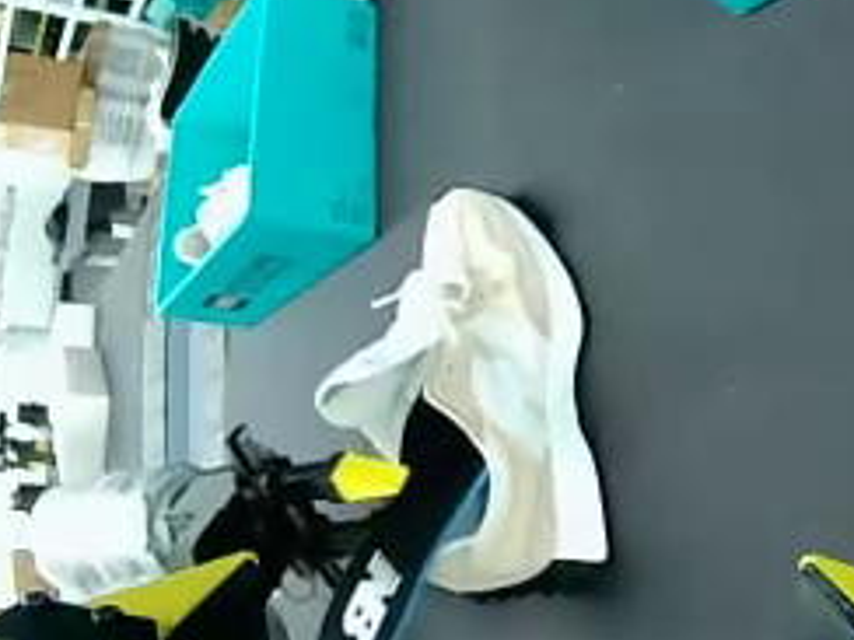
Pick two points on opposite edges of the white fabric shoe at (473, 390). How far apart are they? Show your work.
Actual span ≈ 15.9 cm
Edge pixels: (320, 407), (571, 380)
Apparent span = √((571 − 320)² + (407 − 380)²) = 252 px
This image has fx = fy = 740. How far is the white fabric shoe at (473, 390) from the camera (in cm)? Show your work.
Depth = focal length × actual span ÷ apparent span = 740 × 15.9 ÷ 252 = 46.7 cm
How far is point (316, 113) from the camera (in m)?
0.702
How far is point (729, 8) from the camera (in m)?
0.424
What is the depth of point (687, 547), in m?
0.405
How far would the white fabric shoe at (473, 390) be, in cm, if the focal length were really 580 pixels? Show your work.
Depth = focal length × actual span ÷ apparent span = 580 × 15.9 ÷ 252 = 36.6 cm
